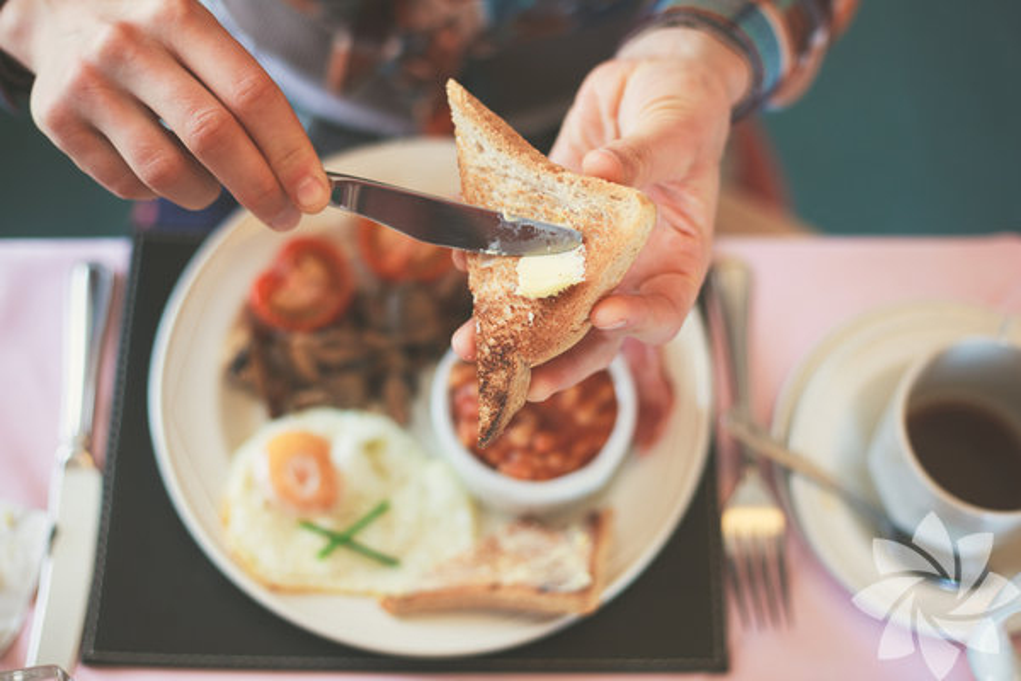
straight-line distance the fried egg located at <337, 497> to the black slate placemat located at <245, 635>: 7.8 cm.
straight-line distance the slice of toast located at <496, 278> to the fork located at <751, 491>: 19.1 cm.
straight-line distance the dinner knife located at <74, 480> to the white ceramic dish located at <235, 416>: 8.1 cm.
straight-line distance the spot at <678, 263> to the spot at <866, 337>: 13.3 cm.
